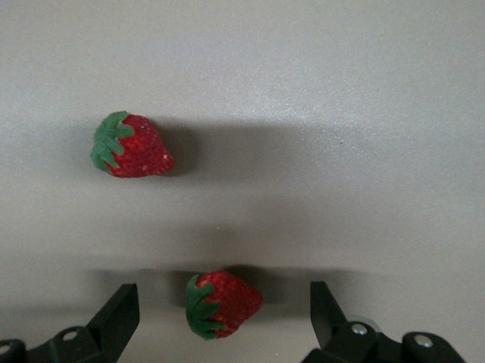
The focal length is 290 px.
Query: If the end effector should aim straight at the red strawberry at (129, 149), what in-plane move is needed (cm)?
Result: 4.0 centimeters to the left and 7.8 centimeters up, roughly.
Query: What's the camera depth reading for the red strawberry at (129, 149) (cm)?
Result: Looks like 12.9 centimeters.
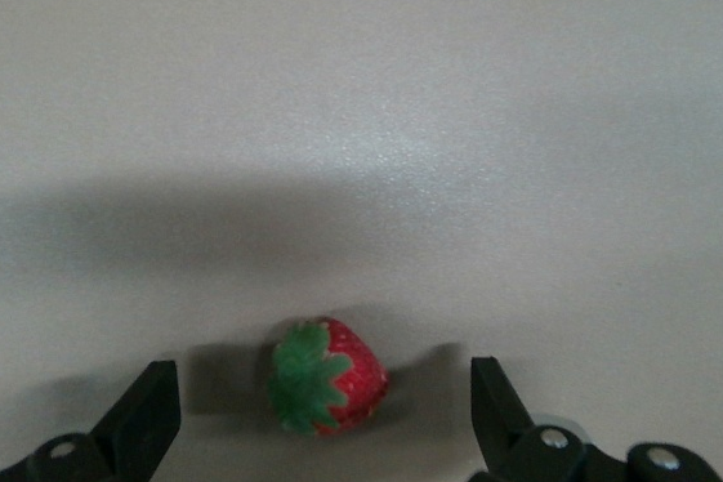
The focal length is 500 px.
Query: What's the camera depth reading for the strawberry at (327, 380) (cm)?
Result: Looks like 13.7 centimeters.
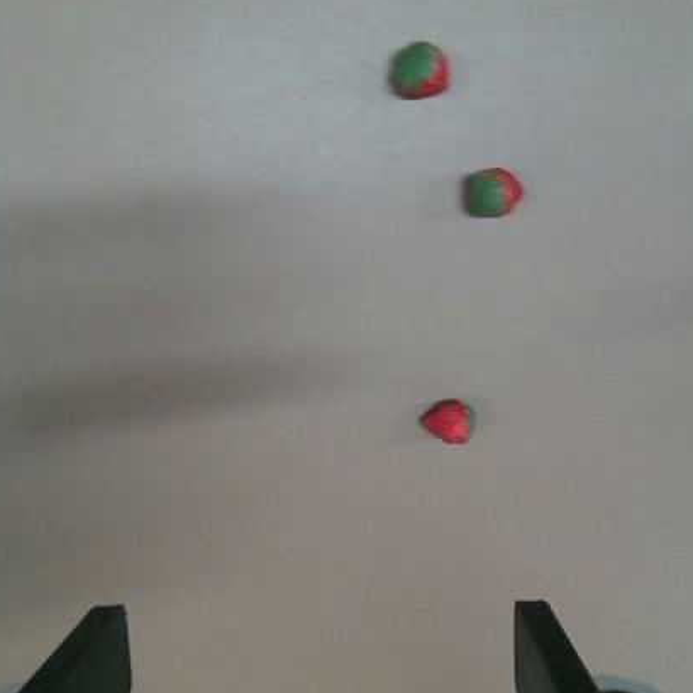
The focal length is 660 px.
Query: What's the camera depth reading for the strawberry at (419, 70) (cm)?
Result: Looks like 39.0 centimeters.
